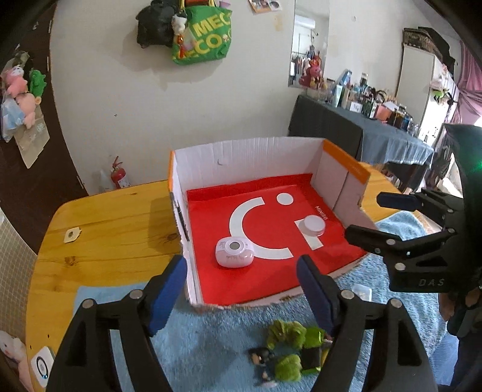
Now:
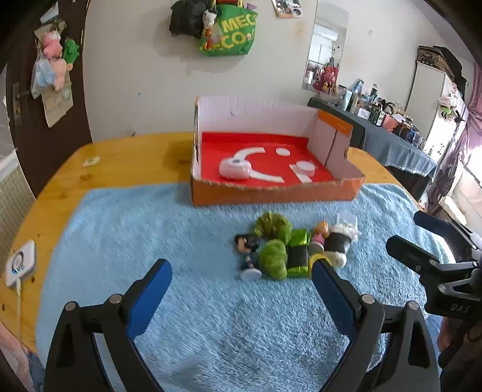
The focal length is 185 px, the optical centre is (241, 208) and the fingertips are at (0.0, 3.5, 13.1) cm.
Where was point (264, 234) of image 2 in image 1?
[278, 343]
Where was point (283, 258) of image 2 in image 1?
[297, 370]
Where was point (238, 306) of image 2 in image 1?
out of view
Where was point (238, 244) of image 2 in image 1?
[253, 358]
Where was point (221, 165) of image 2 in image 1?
[218, 252]
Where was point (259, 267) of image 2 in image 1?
[276, 380]
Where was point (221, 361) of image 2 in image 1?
out of view
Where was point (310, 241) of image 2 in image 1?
[323, 339]
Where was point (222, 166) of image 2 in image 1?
[219, 255]
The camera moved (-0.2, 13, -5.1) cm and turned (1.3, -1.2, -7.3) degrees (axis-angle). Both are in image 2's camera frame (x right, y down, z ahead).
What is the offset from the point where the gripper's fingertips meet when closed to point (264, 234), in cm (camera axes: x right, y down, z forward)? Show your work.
In image 1: (278, 343)
Lens distortion: too large to triangulate
Estimated depth ≈ 21.1 cm
Right of the camera = (x - centre x) × depth / focal length = (264 - 241) × 21.1 / 185 = 2.6 cm
Down from the camera = (y - centre y) × depth / focal length = (234 - 208) × 21.1 / 185 = 3.0 cm
From the fingertips = (right, down, depth) - fingertips = (2.6, 3.0, 21.1) - (0.0, 3.5, 13.1) = (2.6, -0.5, 8.0) cm
Between the fingers? no
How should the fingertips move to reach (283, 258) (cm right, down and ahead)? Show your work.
In image 1: (297, 370)
Lens distortion: too large to triangulate
Estimated depth ≈ 17.8 cm
Right of the camera ≈ 4.2 cm
Down from the camera ≈ 5.0 cm
From the fingertips = (right, down, depth) - fingertips = (4.2, 5.0, 17.8) - (0.0, 3.5, 13.1) = (4.2, 1.5, 4.7) cm
Between the fingers? no
